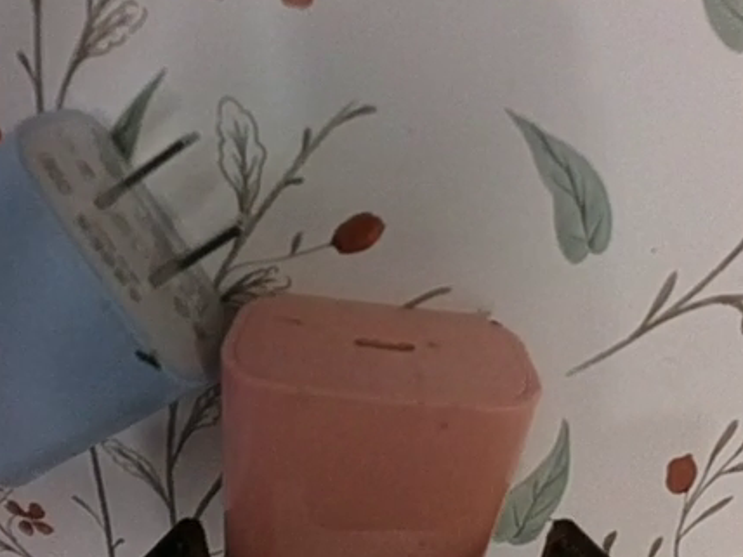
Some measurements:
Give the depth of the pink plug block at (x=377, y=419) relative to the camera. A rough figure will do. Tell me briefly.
Close to 7 cm.

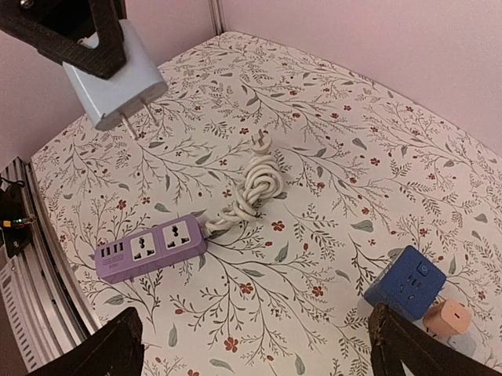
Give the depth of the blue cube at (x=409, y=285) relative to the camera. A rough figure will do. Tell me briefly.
Close to 22 cm.

